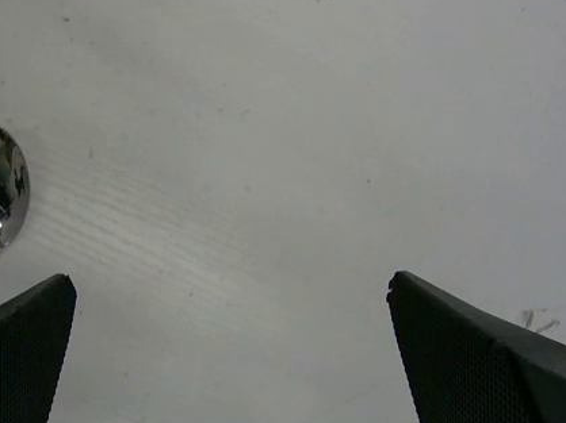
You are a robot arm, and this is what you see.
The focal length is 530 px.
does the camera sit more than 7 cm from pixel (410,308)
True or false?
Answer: true
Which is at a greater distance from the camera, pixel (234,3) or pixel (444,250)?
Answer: I'd go with pixel (444,250).
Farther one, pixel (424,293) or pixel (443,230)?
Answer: It would be pixel (443,230).
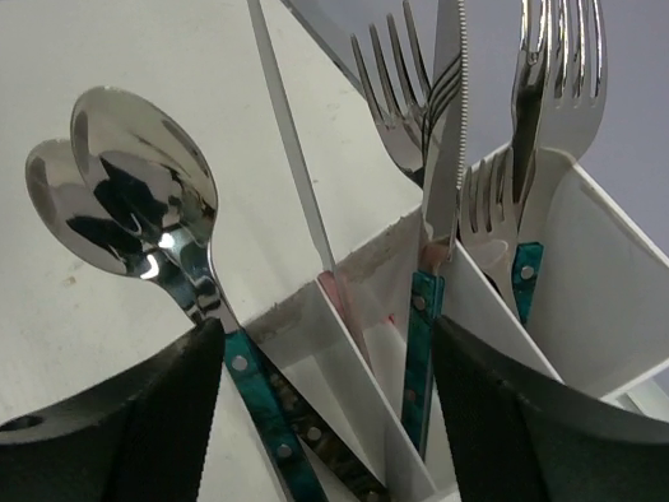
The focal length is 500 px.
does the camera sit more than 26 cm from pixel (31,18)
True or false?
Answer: true
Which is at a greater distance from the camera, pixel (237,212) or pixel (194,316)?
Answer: I'd go with pixel (237,212).
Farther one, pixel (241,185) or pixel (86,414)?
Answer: It would be pixel (241,185).
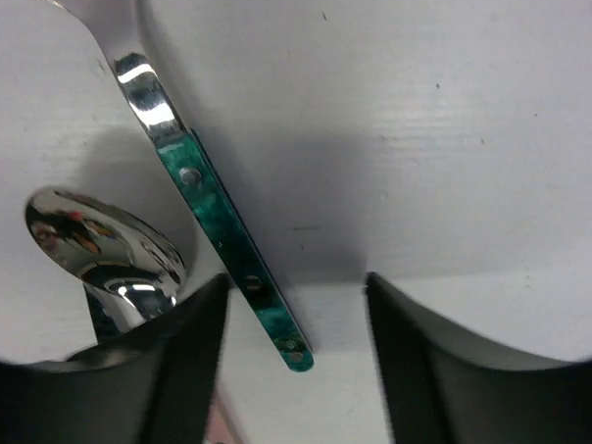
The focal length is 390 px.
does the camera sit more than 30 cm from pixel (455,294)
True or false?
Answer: false
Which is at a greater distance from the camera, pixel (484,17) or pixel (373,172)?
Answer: I'd go with pixel (373,172).
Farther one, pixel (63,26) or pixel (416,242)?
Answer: It would be pixel (416,242).
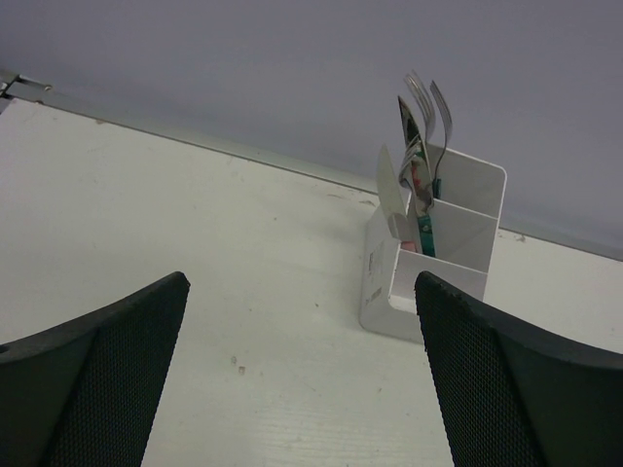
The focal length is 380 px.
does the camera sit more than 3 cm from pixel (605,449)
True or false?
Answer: true
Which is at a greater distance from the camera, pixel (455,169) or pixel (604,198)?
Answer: I'd go with pixel (604,198).
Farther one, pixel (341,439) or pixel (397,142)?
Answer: It would be pixel (397,142).
